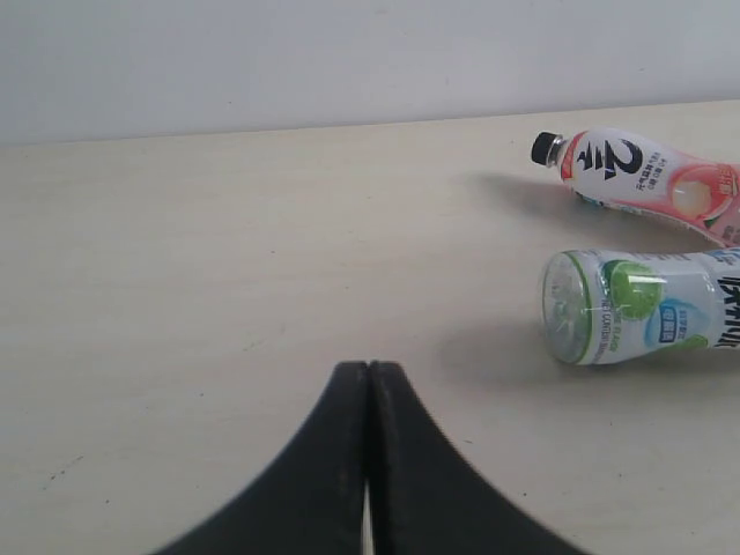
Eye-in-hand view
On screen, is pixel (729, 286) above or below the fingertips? Above
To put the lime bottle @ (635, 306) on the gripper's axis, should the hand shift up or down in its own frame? Down
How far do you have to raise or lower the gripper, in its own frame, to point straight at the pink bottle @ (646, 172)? 3.2 cm down
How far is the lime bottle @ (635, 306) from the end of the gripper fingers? 24.3 cm
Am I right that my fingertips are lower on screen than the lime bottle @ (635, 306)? Yes
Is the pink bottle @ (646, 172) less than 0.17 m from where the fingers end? No
